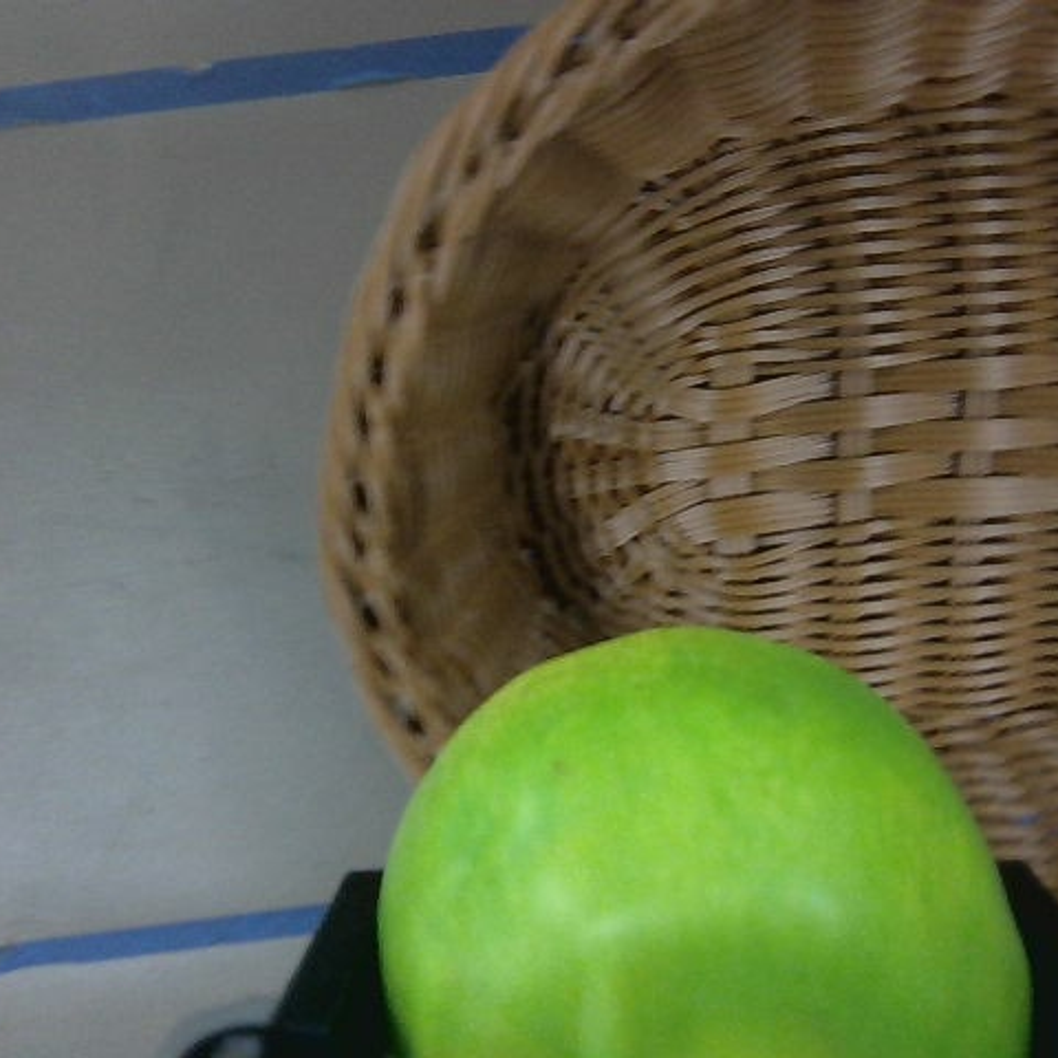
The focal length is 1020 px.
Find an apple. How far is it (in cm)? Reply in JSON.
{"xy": [684, 847], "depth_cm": 12.5}
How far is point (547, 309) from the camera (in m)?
0.26
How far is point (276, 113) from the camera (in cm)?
25.5
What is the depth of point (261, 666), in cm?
29.1
